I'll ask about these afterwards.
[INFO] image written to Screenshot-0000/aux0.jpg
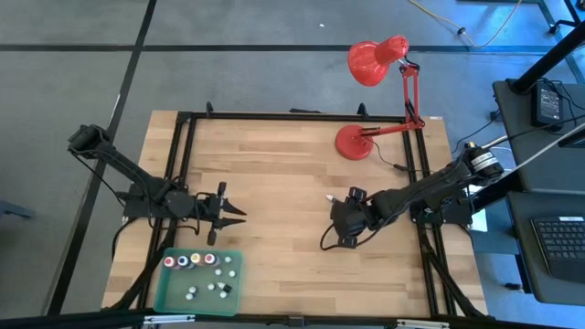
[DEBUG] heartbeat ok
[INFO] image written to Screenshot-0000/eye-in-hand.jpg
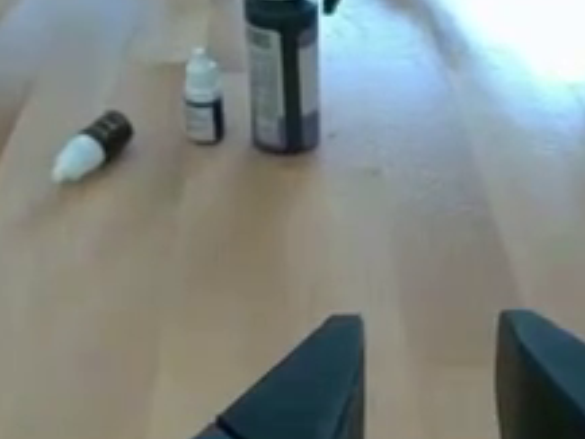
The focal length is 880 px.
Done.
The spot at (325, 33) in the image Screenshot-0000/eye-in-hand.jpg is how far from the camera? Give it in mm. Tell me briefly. About 539 millimeters.
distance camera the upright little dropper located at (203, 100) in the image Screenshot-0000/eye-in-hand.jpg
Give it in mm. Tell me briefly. It's roughly 426 millimeters from the lens.
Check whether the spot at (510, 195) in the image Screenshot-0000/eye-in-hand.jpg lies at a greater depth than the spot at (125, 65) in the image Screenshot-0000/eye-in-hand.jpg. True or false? False
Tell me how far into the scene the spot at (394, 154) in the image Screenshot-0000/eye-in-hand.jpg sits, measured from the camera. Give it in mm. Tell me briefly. I'd say 430 millimeters.
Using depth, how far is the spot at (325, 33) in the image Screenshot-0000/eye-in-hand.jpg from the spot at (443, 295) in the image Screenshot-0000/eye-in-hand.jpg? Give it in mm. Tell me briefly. roughly 241 millimeters
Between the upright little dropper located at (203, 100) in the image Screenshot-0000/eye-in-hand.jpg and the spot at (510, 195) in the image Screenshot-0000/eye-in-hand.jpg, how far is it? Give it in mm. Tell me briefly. Estimated: 154 millimeters.
